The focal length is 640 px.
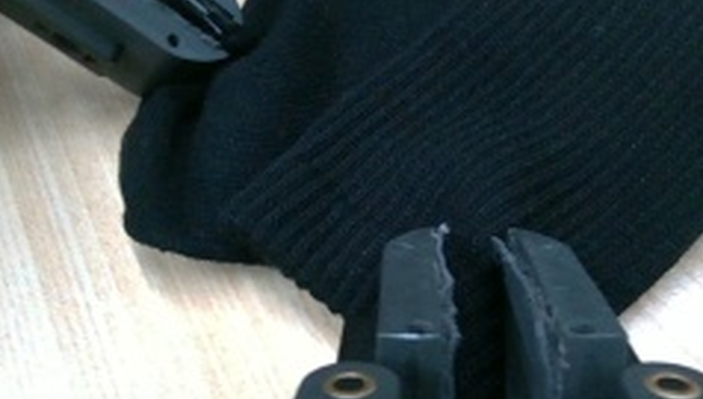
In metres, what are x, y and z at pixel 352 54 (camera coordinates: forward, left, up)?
(0.138, -0.001, 0.030)

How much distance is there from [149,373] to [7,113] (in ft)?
0.28

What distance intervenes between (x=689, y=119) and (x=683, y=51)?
0.01 meters

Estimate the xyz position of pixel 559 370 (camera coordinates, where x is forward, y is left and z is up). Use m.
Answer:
(0.069, -0.023, -0.019)

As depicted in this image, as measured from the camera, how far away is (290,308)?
118 millimetres

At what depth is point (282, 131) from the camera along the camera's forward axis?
0.409ft

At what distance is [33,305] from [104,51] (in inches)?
2.15

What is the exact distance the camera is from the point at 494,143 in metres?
0.11

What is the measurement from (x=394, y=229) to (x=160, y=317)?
0.06m

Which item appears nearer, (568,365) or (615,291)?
(568,365)

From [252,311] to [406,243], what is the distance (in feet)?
0.14

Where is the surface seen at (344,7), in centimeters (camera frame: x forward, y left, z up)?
(14.5, 0.1, 4.2)

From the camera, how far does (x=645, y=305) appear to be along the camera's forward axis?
101 millimetres

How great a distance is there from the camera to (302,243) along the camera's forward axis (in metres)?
0.10

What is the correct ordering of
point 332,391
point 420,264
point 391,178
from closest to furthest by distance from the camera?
point 332,391
point 420,264
point 391,178

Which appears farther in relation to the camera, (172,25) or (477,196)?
(172,25)

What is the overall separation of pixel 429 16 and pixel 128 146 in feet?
0.22

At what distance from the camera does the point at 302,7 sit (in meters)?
0.14

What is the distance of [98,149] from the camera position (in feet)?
0.52

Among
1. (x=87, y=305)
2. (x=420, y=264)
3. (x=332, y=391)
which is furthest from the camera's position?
(x=87, y=305)

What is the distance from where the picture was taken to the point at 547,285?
0.08m

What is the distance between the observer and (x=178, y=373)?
0.12 metres
